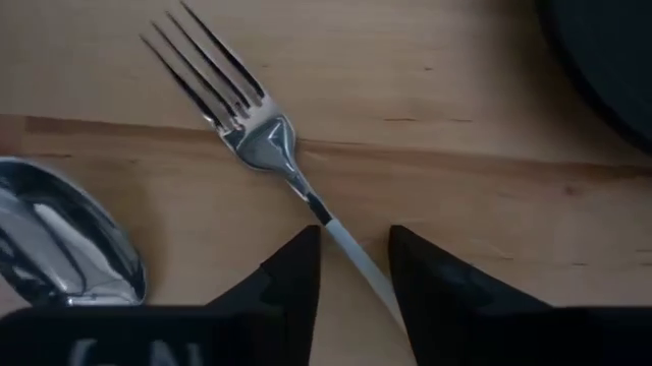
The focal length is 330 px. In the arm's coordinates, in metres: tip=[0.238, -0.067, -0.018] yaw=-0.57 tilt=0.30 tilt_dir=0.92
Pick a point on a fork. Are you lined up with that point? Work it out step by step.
Fork: at (266, 142)
Going straight down, the gripper lands at: (359, 243)
Gap right in the image ≈ -0.028 m
Gap up in the image ≈ 0.033 m
Image right, in the arm's axes = (cos(yaw), sin(yaw)) = (cos(-0.57), sin(-0.57)) = (0.842, -0.540)
Image up, in the arm's axes = (-sin(yaw), cos(yaw)) = (0.540, 0.842)
Move = gap right × image right + gap up × image up = -0.028 × (0.842, -0.540) + 0.033 × (0.540, 0.842) = (-0.006, 0.043) m
Target = tip + move = (0.238, -0.067) + (-0.006, 0.043) = (0.232, -0.024) m
Distance to move = √((-0.006)² + 0.043²) = 0.043 m
Lined up (within 0.02 m)? 0.043 ≥ 0.02, so no
